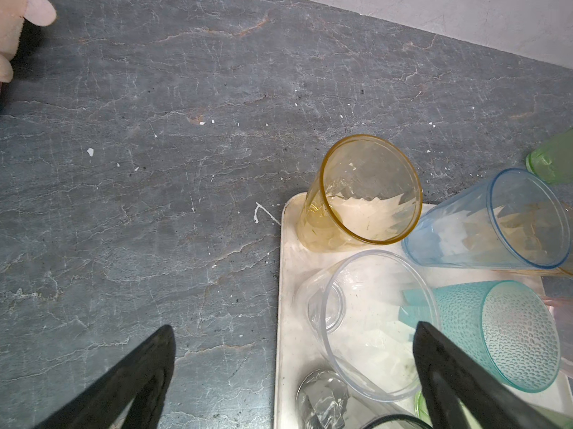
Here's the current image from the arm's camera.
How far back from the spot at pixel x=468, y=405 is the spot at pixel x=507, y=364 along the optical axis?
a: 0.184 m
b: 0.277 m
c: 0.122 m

c

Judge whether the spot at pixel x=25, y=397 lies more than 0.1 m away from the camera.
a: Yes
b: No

a

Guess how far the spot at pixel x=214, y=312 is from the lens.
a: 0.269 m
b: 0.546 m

a

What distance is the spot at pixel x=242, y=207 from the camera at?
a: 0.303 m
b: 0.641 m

a

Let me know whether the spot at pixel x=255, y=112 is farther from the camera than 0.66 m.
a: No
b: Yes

a

